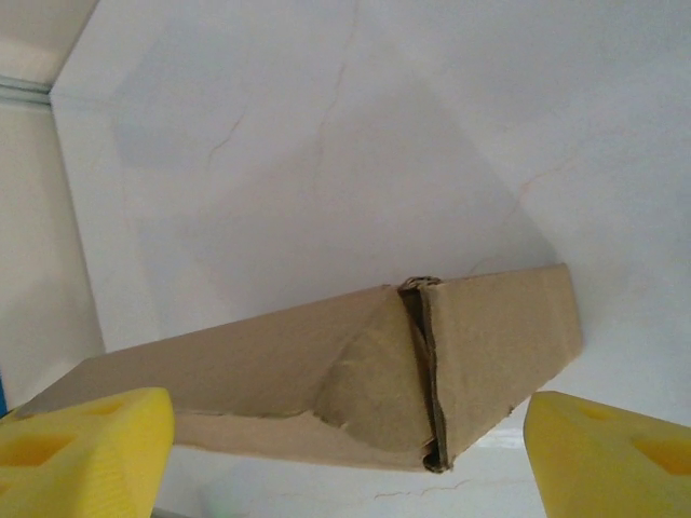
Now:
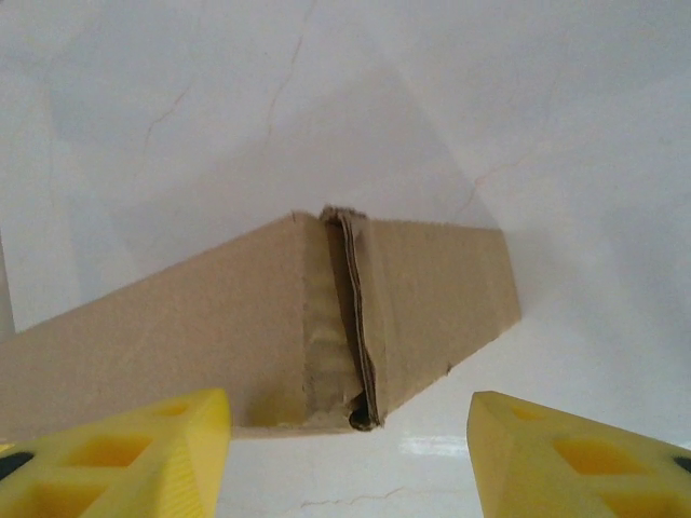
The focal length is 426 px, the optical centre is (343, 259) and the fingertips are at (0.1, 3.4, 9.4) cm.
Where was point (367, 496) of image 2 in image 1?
[437, 488]
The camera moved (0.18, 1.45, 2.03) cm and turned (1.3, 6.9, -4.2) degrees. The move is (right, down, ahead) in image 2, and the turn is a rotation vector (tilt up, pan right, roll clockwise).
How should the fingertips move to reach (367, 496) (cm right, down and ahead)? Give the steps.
Same point in image 1: (437, 488)
Lens distortion: small
Corrected for the turn = (437, 488) rotated by (-1.3, -6.9, 4.2) degrees = (368, 501)
Shift in y = 501 - 496 = 5 px, too small to triangulate
Depth: about 29.0 cm
Right of the camera: about 1.7 cm
Down from the camera: about 16.4 cm
Offset = (right, down, depth) - fingertips = (1.7, 16.4, 29.0) - (0.1, 3.4, 9.4) = (1.6, 13.0, 19.6) cm
Between the fingers? no
